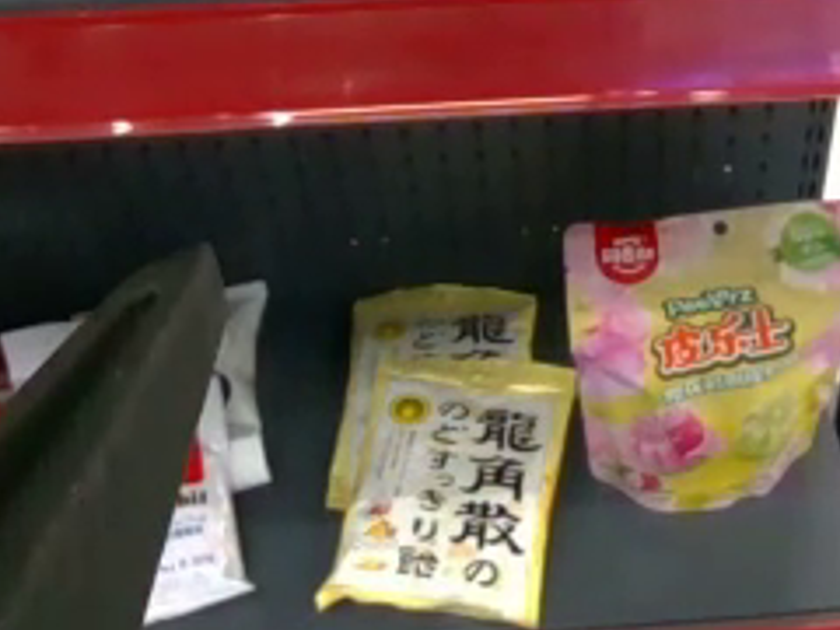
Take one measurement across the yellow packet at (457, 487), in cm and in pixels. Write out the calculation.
Physical size ≈ 12.3 cm
Opposite edges: (363, 473), (554, 502)
Apparent size = √((554 − 363)² + (502 − 473)²) = 193 px
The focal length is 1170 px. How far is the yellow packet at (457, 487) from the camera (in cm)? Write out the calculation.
Distance = focal length × physical size / apparent size = 1170 × 12.3 / 193 = 74.6 cm
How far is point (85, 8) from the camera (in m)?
0.38
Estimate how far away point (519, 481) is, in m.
0.75
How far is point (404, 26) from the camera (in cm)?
37.9
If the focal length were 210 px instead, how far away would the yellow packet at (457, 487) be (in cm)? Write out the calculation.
Distance = focal length × physical size / apparent size = 210 × 12.3 / 193 = 13.4 cm
